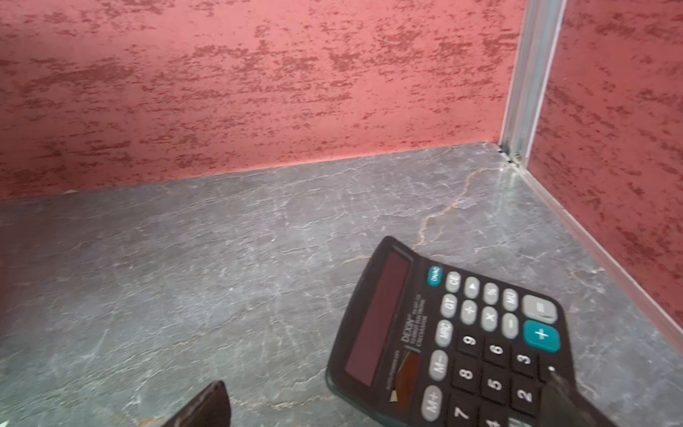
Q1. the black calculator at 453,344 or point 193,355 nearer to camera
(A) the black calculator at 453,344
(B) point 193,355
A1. A

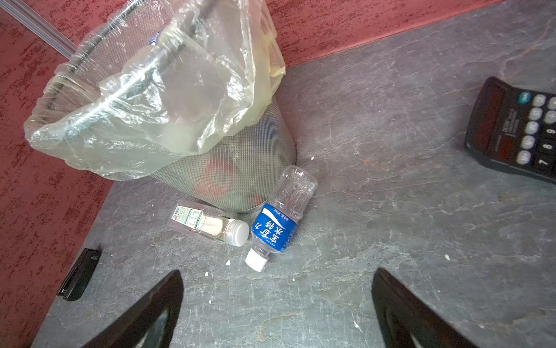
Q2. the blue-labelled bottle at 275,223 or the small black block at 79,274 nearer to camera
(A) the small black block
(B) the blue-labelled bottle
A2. B

